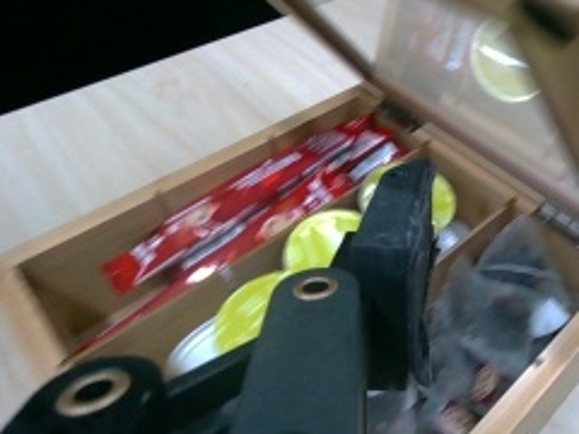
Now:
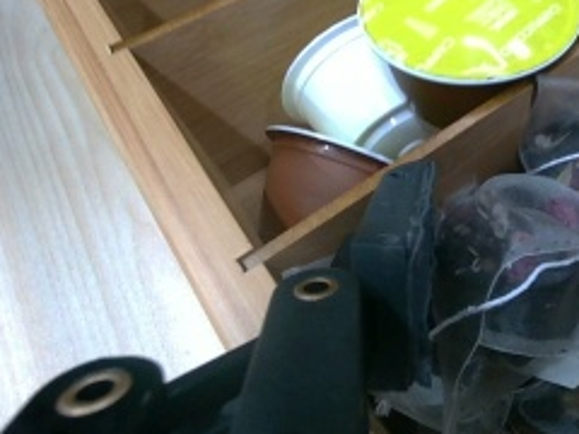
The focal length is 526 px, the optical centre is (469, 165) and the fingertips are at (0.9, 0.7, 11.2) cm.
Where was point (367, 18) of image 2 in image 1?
[218, 335]
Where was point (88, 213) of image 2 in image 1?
out of view
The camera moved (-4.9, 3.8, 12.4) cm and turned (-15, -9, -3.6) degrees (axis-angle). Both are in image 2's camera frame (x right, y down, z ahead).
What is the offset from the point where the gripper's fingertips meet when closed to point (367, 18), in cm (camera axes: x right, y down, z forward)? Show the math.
In image 1: (218, 335)
Lens distortion: small
Without the rotation = (218, 335) rotated by (15, 9, 3.6) degrees = (317, 174)
Disparity in y = 174 − 18 = 156 px
Pixels from centre = 174 − 165 = 9 px
Depth = (focal length × move down − pixels from centre × move ahead) ÷ disparity = (526 × 3.8 − 9 × 12.4) ÷ 156 = (1998.8 − 111.6) ÷ 156 = 1887.2 ÷ 156 = 12.1 cm
Right of the camera = (x − centre x) × depth ÷ focal length = (367 − 469) × 12.1 ÷ 526 = -2.3 cm
Down from the camera = (y − centre y) × depth ÷ focal length = (18 − 165) × 12.1 ÷ 526 = -3.4 cm
From the fingertips = (right, down, depth) − fingertips = (-2.3, -3.4, 12.1) − (0.9, 0.7, 11.2) = (-3.2, -4.1, 0.9) cm
Is that point where the fingertips would close? no
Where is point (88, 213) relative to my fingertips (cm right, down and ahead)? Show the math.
In image 1: out of view, so can't triangulate
Depth ≈ 18.4 cm
Right of the camera ≈ -13.5 cm
Down from the camera ≈ 1.7 cm
From the fingertips = (right, down, depth) − fingertips = (-13.5, 1.7, 18.4) − (0.9, 0.7, 11.2) = (-14.4, 1.0, 7.2) cm
Is that point where the fingertips would close? no
